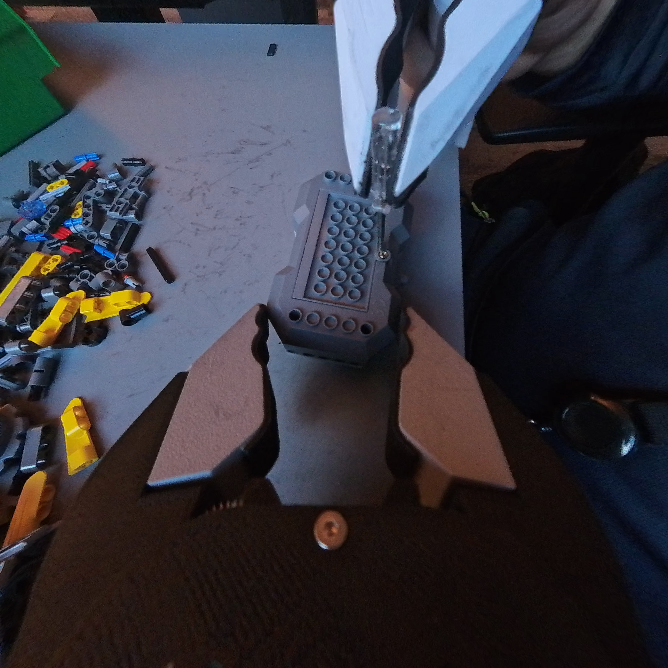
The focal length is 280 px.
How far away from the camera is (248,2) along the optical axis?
0.294 m

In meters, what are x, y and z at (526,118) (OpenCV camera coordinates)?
(0.182, -0.203, 0.265)

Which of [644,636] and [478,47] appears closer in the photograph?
[478,47]

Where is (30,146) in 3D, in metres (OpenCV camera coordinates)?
(-0.248, -0.153, 0.229)

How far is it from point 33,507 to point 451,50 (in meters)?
0.251

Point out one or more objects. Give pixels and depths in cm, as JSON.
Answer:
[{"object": "screwdriver", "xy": [385, 151], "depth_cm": 9.1}, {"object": "small screw", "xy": [383, 254], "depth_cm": 13.6}, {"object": "grey studded box", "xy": [340, 253], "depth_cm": 13.7}]

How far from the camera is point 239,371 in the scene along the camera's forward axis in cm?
9.0

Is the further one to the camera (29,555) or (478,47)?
(29,555)

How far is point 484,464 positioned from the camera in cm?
6.4

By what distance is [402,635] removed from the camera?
0.039 meters

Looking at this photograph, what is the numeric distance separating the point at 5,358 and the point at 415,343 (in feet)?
0.751

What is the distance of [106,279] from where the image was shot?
16.7 centimetres

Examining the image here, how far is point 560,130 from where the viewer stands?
0.258 metres

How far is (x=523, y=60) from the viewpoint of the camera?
0.186 meters

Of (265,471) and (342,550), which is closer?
(342,550)

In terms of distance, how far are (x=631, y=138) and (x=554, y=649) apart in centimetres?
44.6

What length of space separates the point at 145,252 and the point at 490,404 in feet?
0.716

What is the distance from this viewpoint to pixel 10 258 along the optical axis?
0.185m
